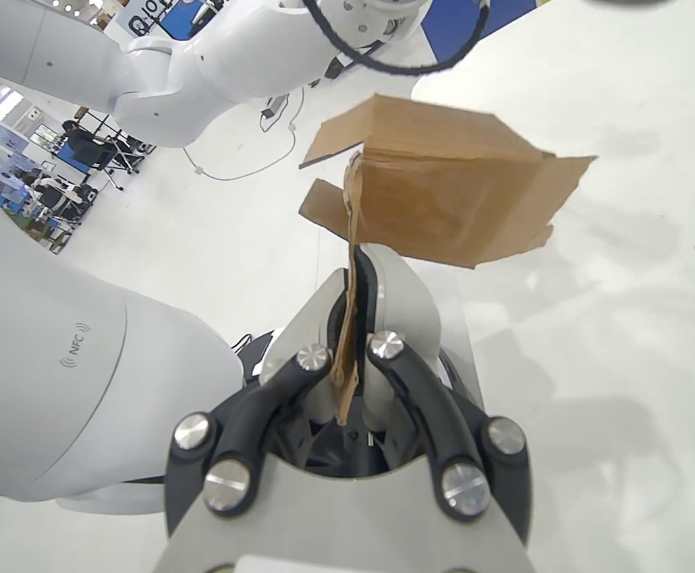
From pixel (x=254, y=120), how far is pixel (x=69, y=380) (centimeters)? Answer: 332.9
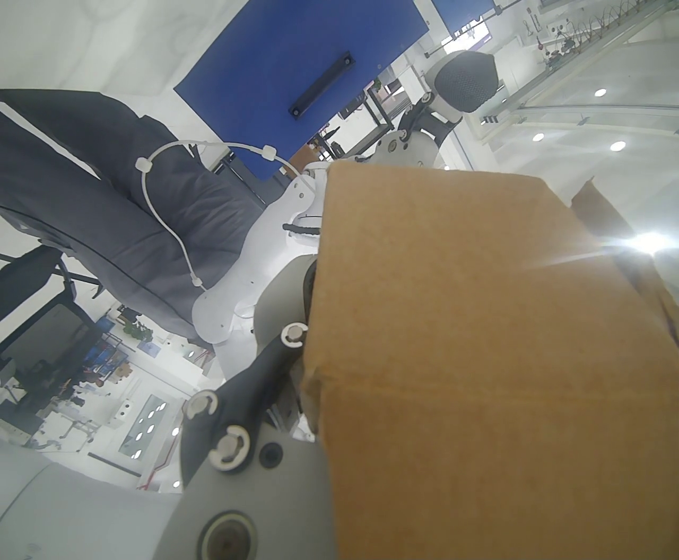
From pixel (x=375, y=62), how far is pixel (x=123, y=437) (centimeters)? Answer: 653.6
